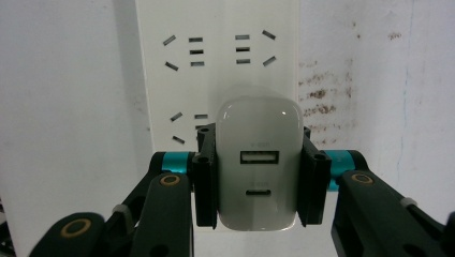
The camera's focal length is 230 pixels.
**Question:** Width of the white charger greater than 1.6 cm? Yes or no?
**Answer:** yes

